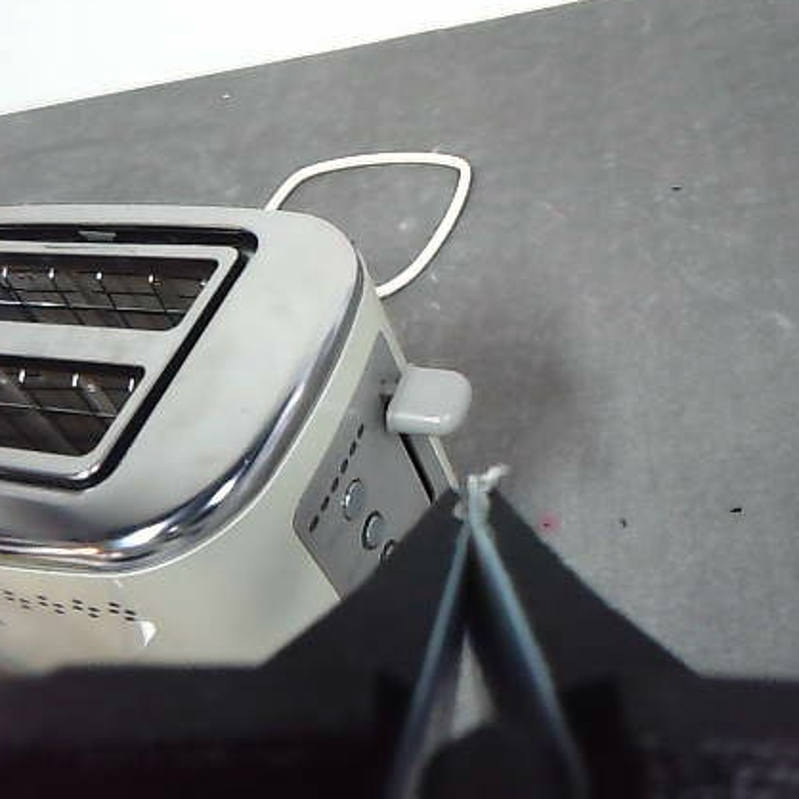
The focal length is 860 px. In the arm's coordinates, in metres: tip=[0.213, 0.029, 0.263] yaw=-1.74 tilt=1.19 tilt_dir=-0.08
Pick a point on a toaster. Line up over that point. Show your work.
Toaster: pixel (270, 331)
Where the gripper would land: below the picture
Error right in the picture ≈ -0.087 m
Error up in the picture ≈ 0.128 m
Picture right, in the arm's axes = (cos(yaw), sin(yaw)) = (cos(-1.74), sin(-1.74)) = (-0.168, -0.986)
Picture up, in the arm's axes = (-sin(yaw), cos(yaw)) = (0.986, -0.168)
Move = error right × picture right + error up × picture up = -0.087 × (-0.168, -0.986) + 0.128 × (0.986, -0.168) = (0.141, 0.064) m
New position = tip + move = (0.213, 0.029) + (0.141, 0.064) = (0.354, 0.093) m
Length of the move = √(0.141² + 0.064²) = 0.155 m
Already lined up (within 0.02 m)? 0.155 ≥ 0.02, so no
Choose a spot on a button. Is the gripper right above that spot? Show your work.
Button: pixel (354, 499)
Where the gripper would land: below the picture
Error right in the picture ≈ -0.073 m
Error up in the picture ≈ 0.098 m
Picture right, in the arm's axes = (cos(yaw), sin(yaw)) = (cos(-1.74), sin(-1.74)) = (-0.168, -0.986)
Picture up, in the arm's axes = (-sin(yaw), cos(yaw)) = (0.986, -0.168)
Move = error right × picture right + error up × picture up = -0.073 × (-0.168, -0.986) + 0.098 × (0.986, -0.168) = (0.109, 0.056) m
New position = tip + move = (0.213, 0.029) + (0.109, 0.056) = (0.322, 0.085) m
Length of the move = √(0.109² + 0.056²) = 0.123 m
Lined up (within 0.02 m)? 0.123 ≥ 0.02, so no
